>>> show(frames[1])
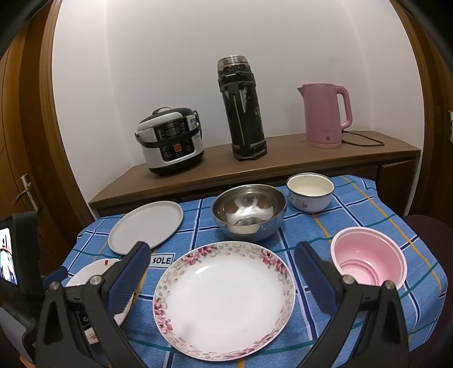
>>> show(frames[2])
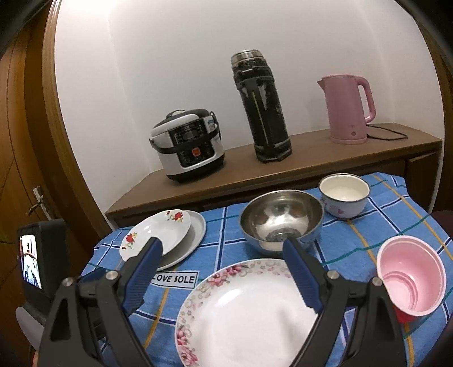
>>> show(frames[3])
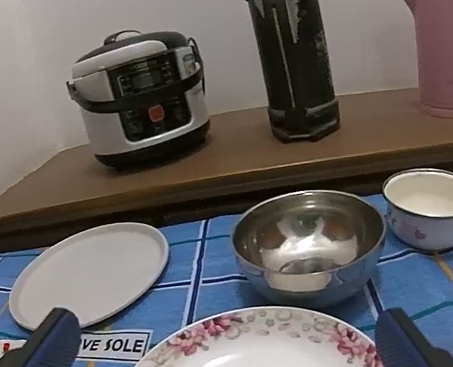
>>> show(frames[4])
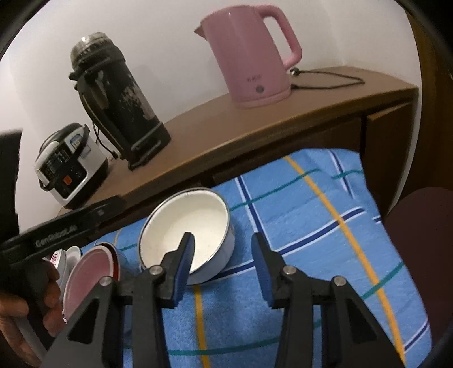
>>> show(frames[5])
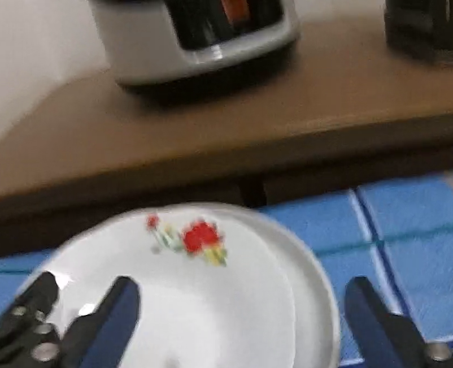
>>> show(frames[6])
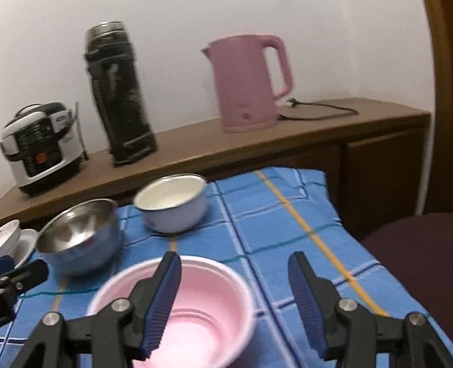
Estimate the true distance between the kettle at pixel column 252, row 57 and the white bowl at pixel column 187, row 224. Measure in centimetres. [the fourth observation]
About 32.0 cm.

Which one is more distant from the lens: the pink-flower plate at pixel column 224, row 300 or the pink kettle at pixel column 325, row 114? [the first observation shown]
I'd go with the pink kettle.

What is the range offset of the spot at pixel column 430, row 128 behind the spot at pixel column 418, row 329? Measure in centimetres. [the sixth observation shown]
The spot at pixel column 430, row 128 is farther by 49.3 cm.

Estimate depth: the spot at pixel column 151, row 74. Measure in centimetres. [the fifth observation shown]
Estimated at 29.6 cm.

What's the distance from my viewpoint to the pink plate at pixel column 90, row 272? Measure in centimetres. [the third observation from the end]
Depth: 17.5 cm.

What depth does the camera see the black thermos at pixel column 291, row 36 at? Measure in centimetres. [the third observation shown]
About 45.4 cm from the camera.

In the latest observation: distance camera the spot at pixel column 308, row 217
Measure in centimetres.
29.7 cm or so.

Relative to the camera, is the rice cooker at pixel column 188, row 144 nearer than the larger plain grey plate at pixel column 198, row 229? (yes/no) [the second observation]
No.

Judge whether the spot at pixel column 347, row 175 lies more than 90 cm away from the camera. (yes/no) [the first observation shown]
No.

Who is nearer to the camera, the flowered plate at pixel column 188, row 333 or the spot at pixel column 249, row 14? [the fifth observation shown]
That would be the flowered plate at pixel column 188, row 333.

